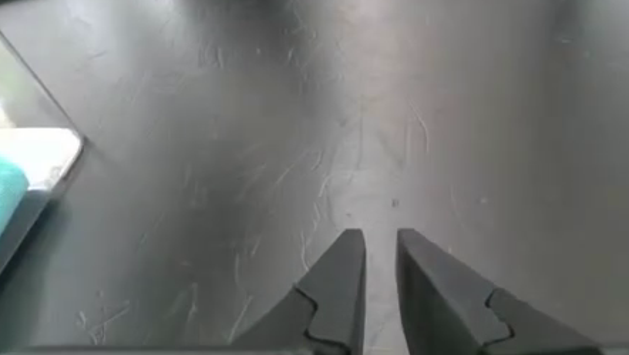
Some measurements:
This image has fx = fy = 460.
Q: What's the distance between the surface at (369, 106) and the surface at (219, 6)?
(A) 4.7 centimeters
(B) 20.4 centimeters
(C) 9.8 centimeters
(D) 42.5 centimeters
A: (B)
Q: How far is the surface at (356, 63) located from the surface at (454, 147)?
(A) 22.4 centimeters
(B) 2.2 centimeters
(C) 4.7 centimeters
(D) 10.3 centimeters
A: (D)
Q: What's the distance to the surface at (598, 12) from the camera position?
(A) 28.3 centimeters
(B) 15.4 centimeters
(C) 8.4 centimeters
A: (A)
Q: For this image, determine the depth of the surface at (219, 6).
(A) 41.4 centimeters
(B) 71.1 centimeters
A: (A)
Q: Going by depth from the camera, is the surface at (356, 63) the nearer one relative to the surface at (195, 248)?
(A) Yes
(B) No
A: (B)
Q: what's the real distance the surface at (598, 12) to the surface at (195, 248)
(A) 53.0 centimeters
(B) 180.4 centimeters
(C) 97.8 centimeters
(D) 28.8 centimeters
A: (D)
